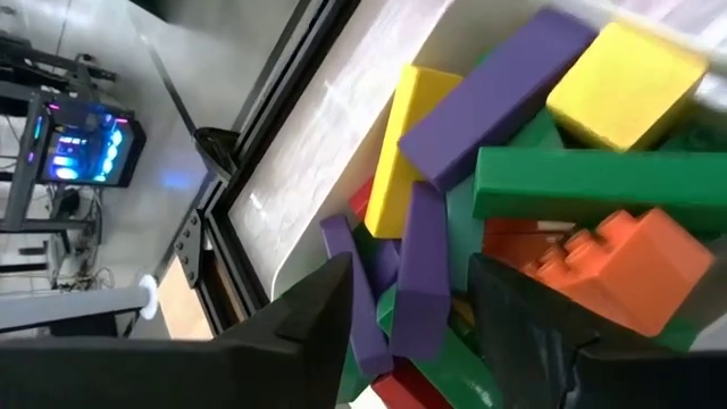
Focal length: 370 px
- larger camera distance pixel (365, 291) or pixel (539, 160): pixel (365, 291)
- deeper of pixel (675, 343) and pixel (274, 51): pixel (274, 51)
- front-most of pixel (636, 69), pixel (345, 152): pixel (636, 69)
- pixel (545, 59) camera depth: 13 cm
